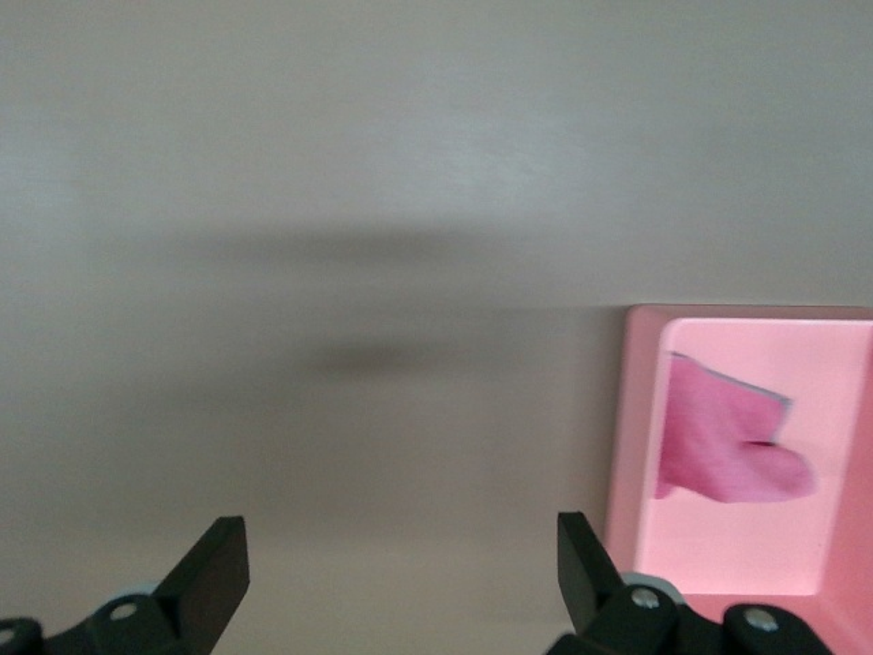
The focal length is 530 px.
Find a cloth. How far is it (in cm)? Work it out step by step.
Pixel: (723, 442)
Endpoints: (733, 502), (747, 384)
Span in pixels = √((747 - 733)² + (502 - 384)²) = 119 px
Actual span ≈ 11.4 cm
Depth = focal length × actual span / span in pixels = 530 × 11.4 / 119 = 50.8 cm
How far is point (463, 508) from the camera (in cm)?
51.7
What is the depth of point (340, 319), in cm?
47.4
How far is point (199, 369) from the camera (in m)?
0.485
